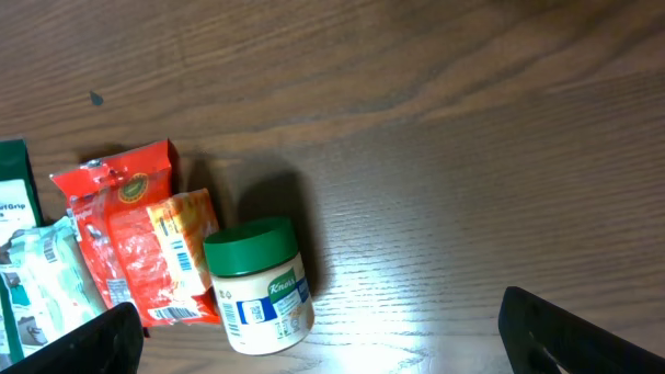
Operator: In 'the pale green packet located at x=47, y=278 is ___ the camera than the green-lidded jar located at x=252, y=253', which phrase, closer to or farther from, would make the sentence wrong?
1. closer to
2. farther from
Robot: 1.
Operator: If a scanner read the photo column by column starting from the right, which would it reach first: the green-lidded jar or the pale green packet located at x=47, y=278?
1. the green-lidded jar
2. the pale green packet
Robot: 1.
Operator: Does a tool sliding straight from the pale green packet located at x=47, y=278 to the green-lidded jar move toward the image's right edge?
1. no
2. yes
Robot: 2.
